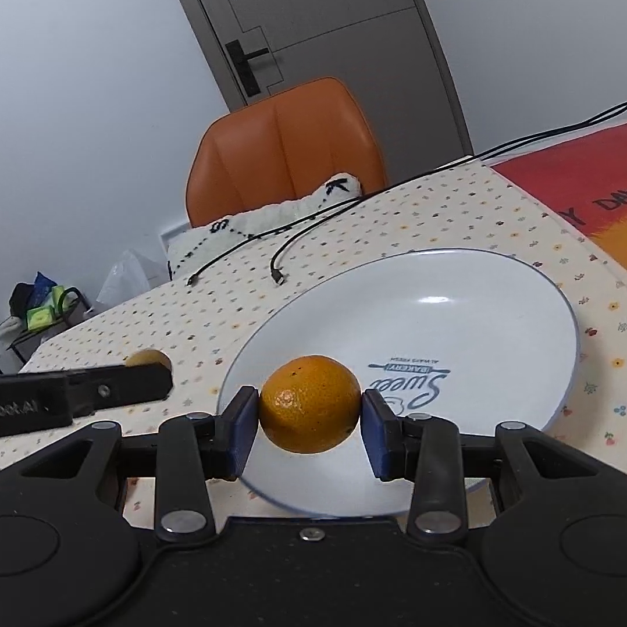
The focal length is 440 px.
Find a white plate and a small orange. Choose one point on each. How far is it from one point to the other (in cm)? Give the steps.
White plate: pixel (469, 338), depth ≈ 25.7 cm
Small orange: pixel (310, 401), depth ≈ 13.0 cm
Gap across the image ≈ 9.8 cm
Depth gap = 25.7 - 13.0 = 12.7 cm
Total distance = √(gap across the image² + depth gap²) = √(9.8² + 12.7²) = 16.0 cm
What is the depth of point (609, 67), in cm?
67.4
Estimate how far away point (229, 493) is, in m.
0.236
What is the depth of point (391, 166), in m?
1.738
